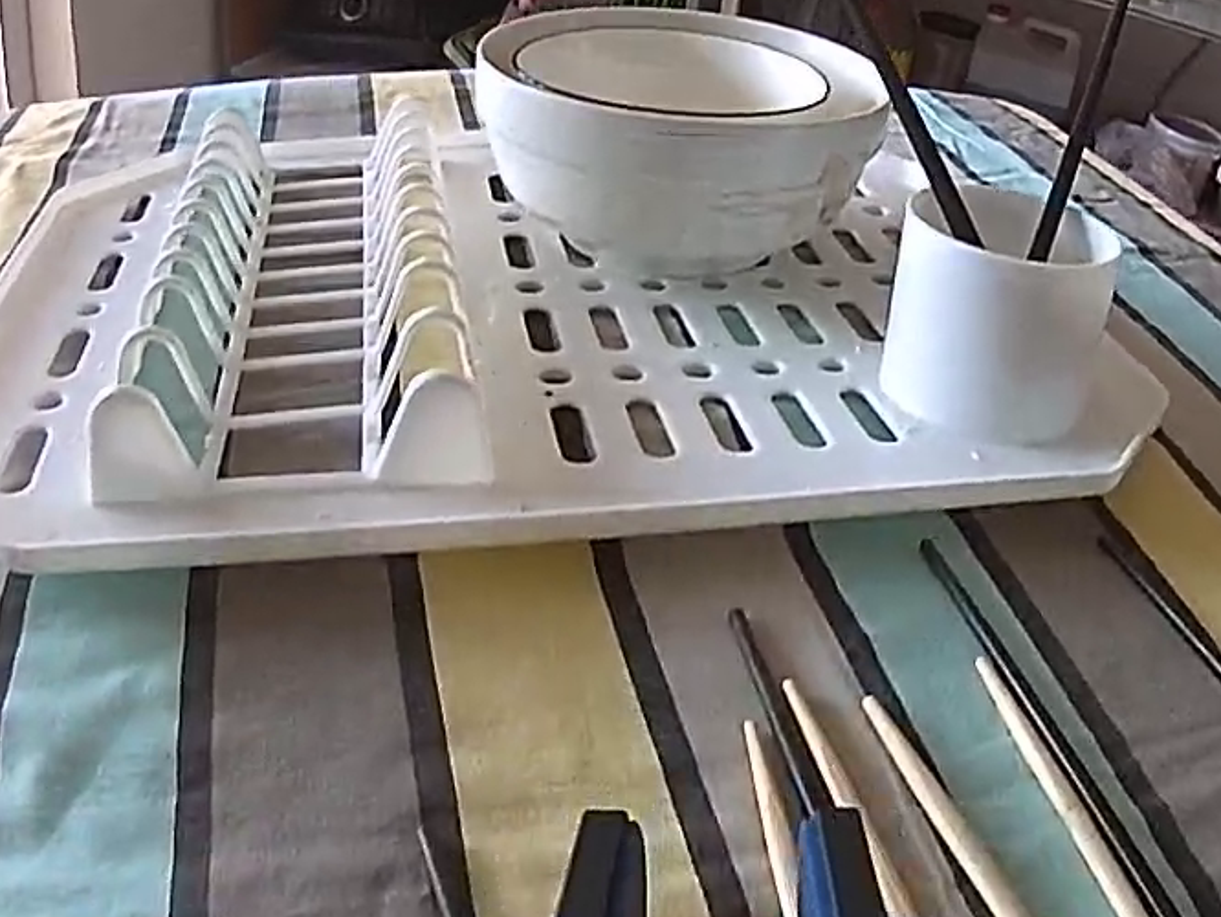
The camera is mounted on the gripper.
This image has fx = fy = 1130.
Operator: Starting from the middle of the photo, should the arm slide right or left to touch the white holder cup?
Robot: Right.
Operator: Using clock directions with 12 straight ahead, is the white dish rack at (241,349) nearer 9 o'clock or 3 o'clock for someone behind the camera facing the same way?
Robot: 9 o'clock.
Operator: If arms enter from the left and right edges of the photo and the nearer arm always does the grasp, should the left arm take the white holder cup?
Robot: No.
